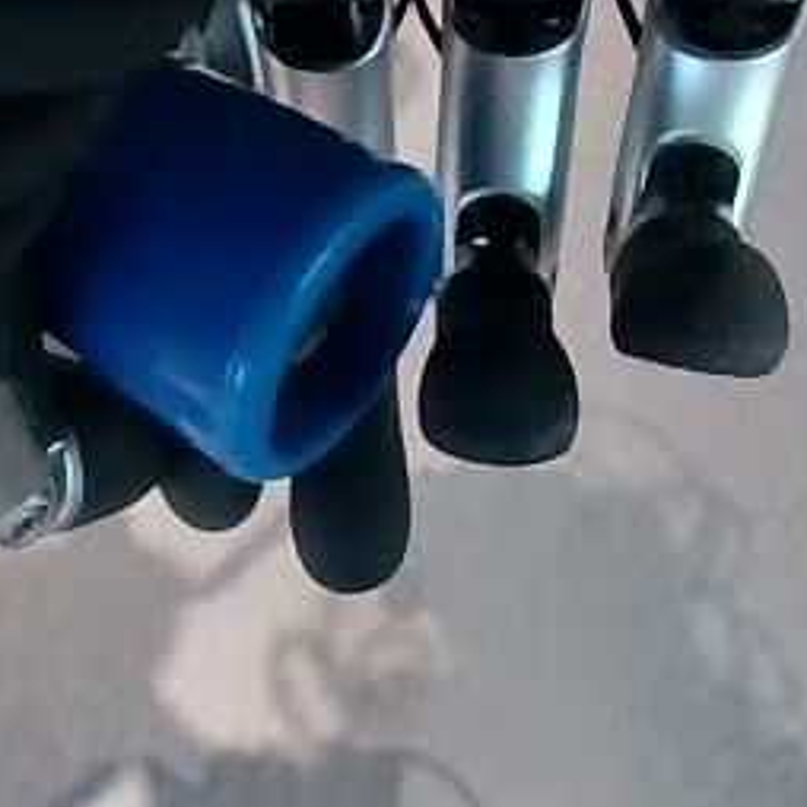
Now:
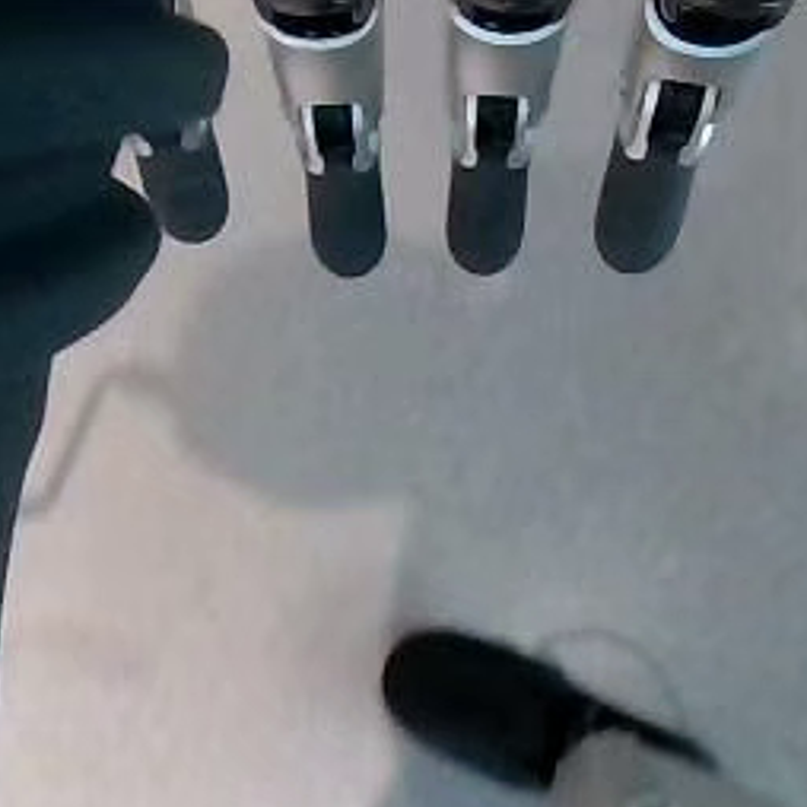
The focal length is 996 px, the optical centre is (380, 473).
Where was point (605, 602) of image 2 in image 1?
out of view
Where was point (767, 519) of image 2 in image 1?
out of view
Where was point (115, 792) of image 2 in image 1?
out of view
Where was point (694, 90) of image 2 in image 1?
on the gripper
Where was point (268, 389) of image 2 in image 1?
[528, 532]
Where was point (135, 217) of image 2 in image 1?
on the gripper
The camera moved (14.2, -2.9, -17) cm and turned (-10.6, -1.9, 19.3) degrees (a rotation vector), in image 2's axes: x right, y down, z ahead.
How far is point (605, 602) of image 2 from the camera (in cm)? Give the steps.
Match in image 1: out of view, so can't triangulate
Depth by eye ≈ 55.4 cm
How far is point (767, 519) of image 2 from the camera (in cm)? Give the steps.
Match in image 1: out of view, so can't triangulate
Depth by eye ≈ 54.9 cm
